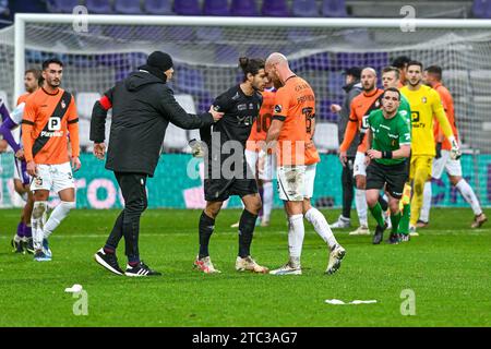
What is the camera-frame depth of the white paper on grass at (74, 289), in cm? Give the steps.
Edges: (64, 290), (82, 287)
True span across the line of sight ≈ 16.6 cm
Span in the image = √((82 - 64)² + (290 - 287)²) = 18 px
Focal length ≈ 1100 px
Distance from the camera = focal length × true span / span in the image = 1100 × 16.6 / 18 = 1014.4 cm
